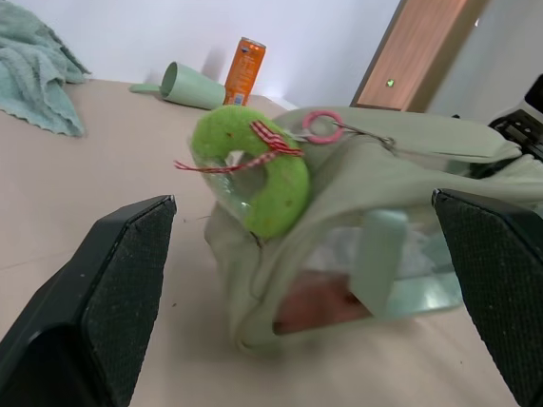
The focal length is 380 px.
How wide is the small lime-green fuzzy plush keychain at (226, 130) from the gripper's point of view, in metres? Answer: About 0.049 metres
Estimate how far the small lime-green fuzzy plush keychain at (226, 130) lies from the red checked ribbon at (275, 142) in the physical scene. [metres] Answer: About 0.025 metres
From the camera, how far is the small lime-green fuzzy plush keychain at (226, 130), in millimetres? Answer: About 187 millimetres
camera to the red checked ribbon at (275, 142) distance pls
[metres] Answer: About 0.182 metres
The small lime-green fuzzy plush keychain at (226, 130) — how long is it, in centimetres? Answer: About 7.0 centimetres
